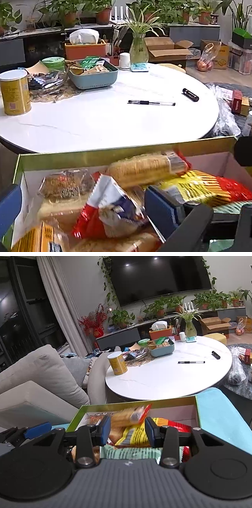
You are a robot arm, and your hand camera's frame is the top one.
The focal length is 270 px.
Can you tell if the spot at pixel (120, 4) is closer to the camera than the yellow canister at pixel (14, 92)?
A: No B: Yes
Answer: A
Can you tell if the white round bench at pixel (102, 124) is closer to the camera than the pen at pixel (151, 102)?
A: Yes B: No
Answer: A
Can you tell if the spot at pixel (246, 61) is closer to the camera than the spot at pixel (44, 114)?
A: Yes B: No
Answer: B
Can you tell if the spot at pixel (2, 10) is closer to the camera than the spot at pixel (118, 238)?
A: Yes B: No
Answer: B
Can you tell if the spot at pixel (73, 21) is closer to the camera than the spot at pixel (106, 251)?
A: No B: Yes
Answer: A
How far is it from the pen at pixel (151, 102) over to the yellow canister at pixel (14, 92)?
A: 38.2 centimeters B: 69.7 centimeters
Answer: A
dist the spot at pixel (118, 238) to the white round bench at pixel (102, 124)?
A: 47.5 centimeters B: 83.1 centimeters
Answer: A
